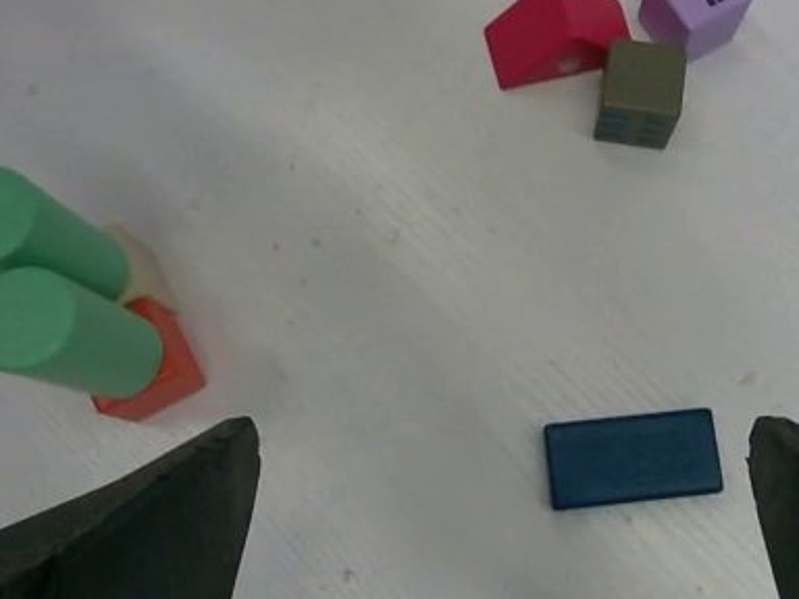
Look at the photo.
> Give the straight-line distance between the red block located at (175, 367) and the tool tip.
Roughly 17 cm
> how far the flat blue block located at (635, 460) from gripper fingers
Roughly 14 cm
